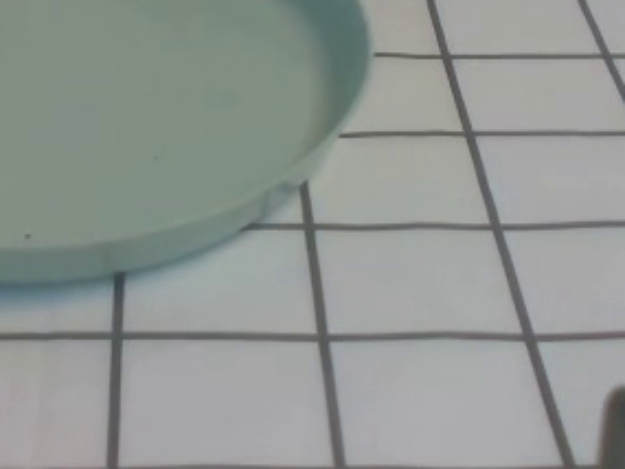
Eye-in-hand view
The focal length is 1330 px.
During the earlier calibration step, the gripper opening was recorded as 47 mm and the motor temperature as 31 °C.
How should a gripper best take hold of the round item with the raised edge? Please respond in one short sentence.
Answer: It should grasp the raised rim gently and keep the item level while lifting.
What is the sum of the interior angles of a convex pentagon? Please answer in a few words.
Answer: 540 degrees
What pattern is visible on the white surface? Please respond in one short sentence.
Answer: The white surface bears a grid of dark grey lines.
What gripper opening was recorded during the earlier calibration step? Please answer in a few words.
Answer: 47 mm
How far into the scene is the spot at pixel 16,130, counting from the camera, in mm?
Answer: About 365 millimetres.
What distance separates the spot at pixel 251,323 from the camera, in mm?
Answer: About 317 millimetres.
Determine whether the blue-green plate seen at 31,73 is positioned at a distance of less than 200 millimetres from the camera.
Answer: Nope.
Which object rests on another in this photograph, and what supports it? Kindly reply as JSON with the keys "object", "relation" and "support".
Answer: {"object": "round, shallow dish", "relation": "on", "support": "flat white surface"}
Looking at this photo, what's the depth of the spot at pixel 571,112, in mm?
Answer: About 396 millimetres.
